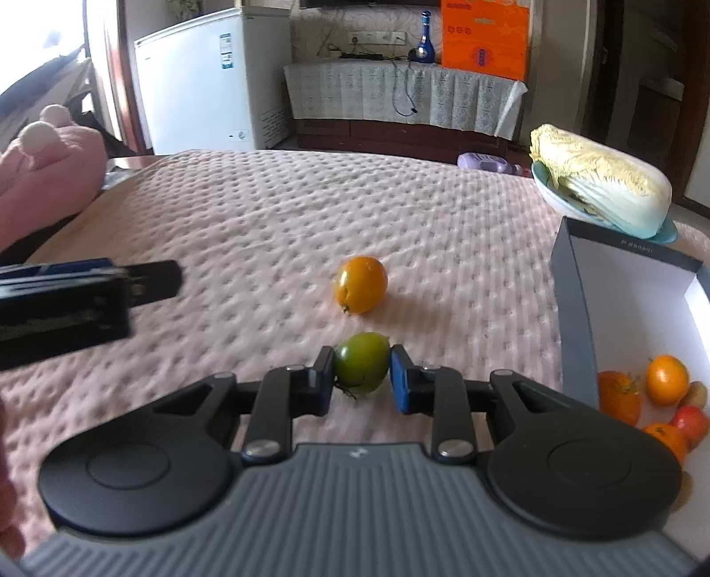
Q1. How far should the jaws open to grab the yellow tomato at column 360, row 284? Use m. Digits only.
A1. 0.032

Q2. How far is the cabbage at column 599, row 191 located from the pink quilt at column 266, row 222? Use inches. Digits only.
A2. 13.8

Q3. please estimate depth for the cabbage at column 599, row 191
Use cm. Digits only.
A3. 28.0

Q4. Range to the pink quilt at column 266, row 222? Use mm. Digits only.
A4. 299

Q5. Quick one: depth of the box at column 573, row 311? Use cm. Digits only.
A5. 17.2

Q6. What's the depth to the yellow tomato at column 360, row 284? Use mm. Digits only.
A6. 200

